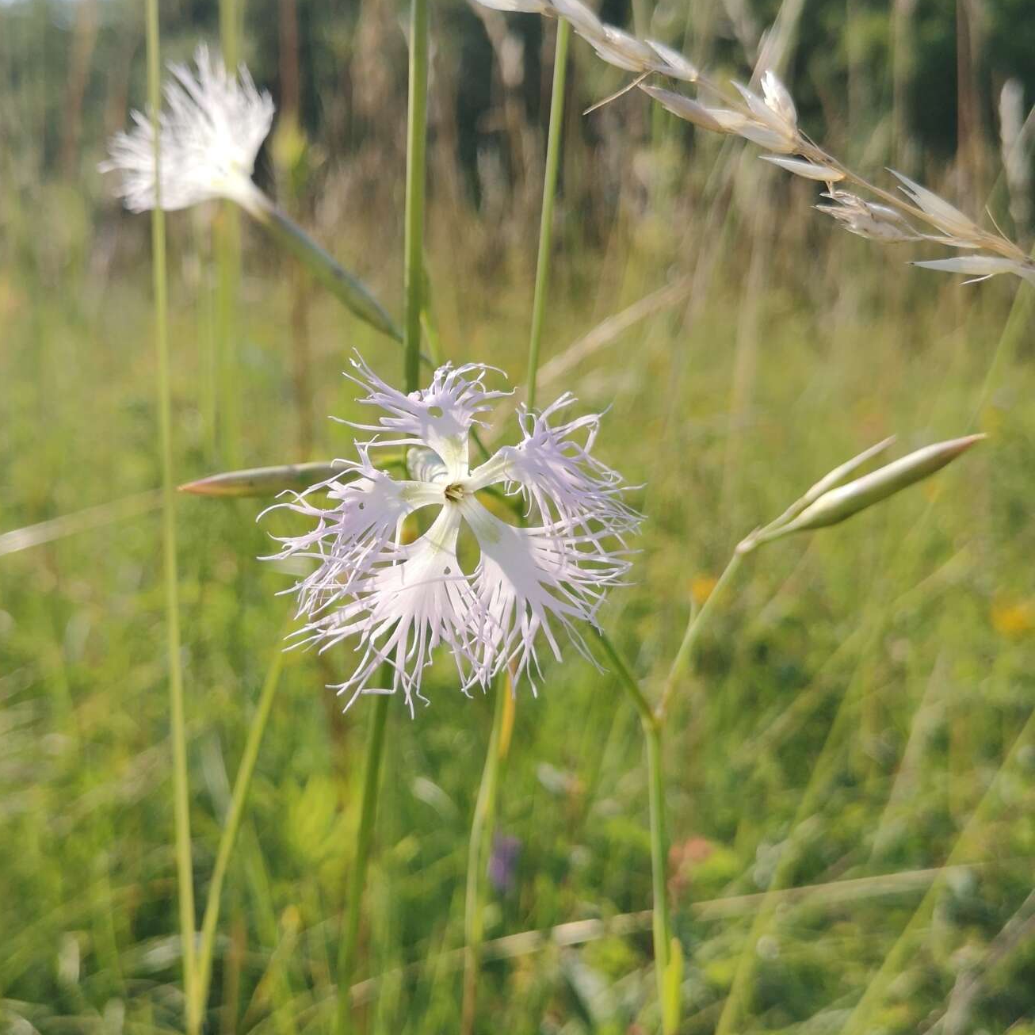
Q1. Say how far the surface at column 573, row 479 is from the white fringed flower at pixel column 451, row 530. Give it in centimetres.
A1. 1.5

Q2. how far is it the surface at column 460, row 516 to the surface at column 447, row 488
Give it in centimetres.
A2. 0.4

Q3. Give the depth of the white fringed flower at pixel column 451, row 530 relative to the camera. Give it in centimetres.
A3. 16.7

